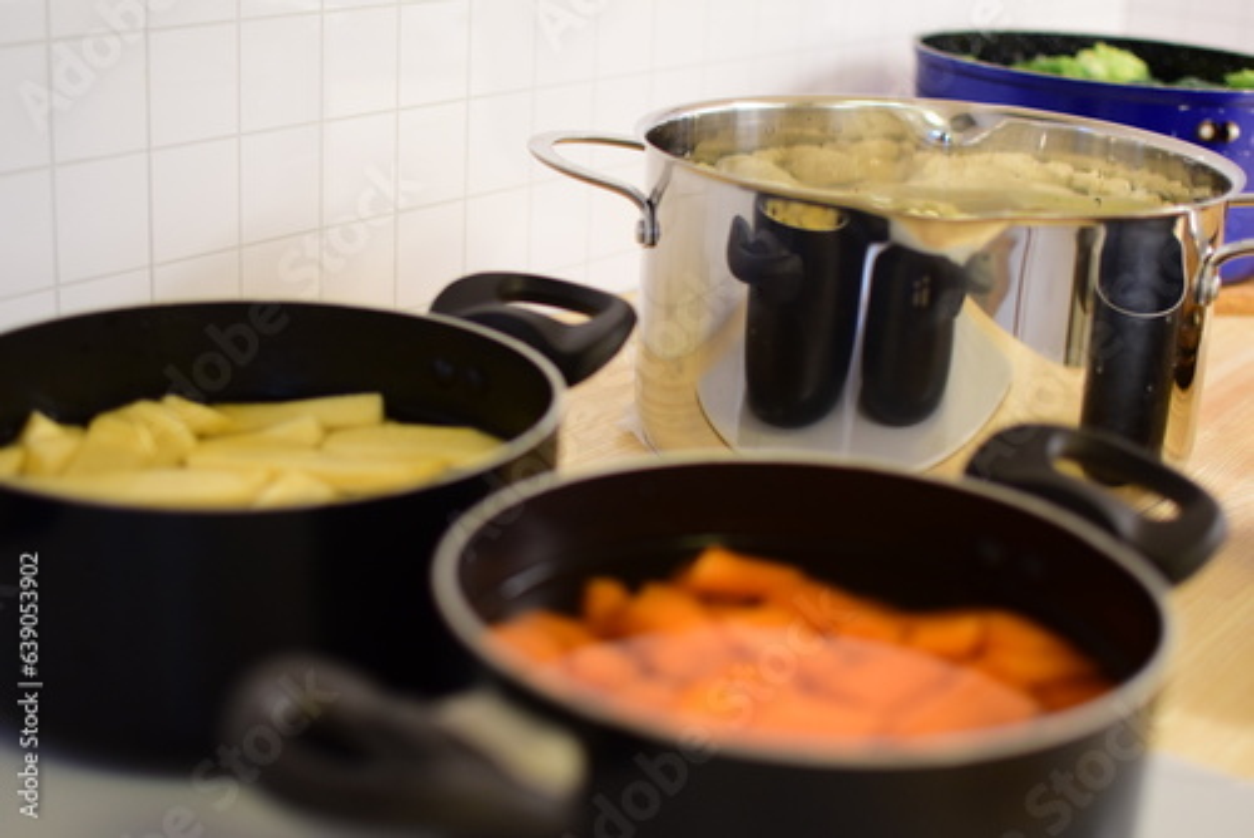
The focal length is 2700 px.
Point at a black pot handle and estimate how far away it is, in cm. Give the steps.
Location: (1097, 503)
Edges: (991, 437), (1222, 540)
Apparent size = sqrt((1222 - 991)^2 + (540 - 437)^2) = 253 px
Physical size ≈ 7.6 cm
Depth = focal length * physical size / apparent size = 2700 * 7.6 / 253 = 81.1 cm
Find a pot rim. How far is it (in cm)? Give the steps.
Location: (788, 753)
Edges: (432, 573), (1164, 673)
Apparent size = sqrt((1164 - 432)^2 + (673 - 573)^2) = 739 px
Physical size ≈ 17.9 cm
Depth = focal length * physical size / apparent size = 2700 * 17.9 / 739 = 65.4 cm
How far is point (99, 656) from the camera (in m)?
0.765
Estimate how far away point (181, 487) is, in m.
0.789
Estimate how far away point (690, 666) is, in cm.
70.2
